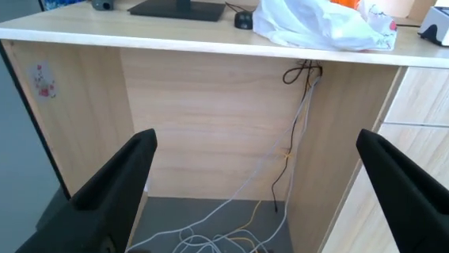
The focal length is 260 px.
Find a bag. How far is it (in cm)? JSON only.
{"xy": [319, 23], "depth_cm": 40.4}
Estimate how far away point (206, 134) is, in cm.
109.2
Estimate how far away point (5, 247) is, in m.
1.107
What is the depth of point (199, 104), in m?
1.008
